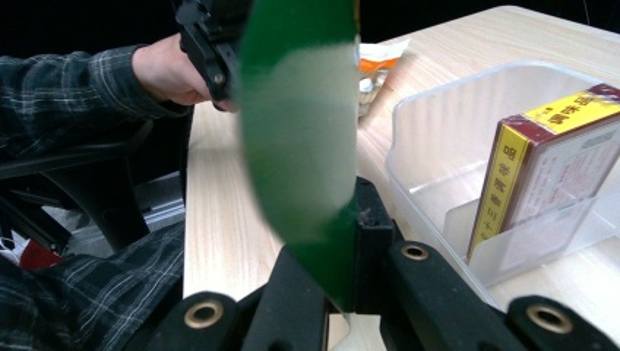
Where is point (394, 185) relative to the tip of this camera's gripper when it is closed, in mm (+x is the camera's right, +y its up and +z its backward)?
(55, -1, -130)

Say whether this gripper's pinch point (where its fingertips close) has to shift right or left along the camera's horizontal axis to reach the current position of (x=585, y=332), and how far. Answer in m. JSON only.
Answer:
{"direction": "right", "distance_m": 0.035}

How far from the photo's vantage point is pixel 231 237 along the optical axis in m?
0.30

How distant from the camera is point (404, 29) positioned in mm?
913

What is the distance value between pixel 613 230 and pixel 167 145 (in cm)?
106.6

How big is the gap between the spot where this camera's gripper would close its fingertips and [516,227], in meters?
0.13

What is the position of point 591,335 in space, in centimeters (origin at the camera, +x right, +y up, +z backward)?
(4.5, -2.5, -5.0)

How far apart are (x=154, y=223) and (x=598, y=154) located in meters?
1.36

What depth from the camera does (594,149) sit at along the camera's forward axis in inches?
5.99

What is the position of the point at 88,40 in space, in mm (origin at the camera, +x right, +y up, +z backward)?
(-515, 315, -734)

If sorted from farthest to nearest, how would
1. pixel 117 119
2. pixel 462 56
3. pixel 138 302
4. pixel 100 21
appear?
pixel 100 21
pixel 462 56
pixel 117 119
pixel 138 302

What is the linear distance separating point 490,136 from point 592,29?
34.2cm

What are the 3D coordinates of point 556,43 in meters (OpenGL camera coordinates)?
(0.349, 0.187, -0.446)

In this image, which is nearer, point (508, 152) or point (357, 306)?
point (357, 306)

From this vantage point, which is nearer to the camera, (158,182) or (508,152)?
(508,152)

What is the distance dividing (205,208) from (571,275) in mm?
311

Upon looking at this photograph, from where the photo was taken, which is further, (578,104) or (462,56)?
(462,56)

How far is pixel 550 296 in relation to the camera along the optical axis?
0.677 feet

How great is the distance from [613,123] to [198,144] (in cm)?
40.7

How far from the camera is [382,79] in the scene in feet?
1.39

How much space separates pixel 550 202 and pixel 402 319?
153mm

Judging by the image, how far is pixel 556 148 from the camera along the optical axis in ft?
0.47

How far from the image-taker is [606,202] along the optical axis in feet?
0.62

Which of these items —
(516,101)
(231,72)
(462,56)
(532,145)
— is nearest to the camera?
(532,145)

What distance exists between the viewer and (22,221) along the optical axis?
109.9 centimetres

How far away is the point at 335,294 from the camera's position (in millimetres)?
71

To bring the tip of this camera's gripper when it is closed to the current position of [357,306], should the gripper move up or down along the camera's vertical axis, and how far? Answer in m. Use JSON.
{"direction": "down", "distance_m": 0.027}
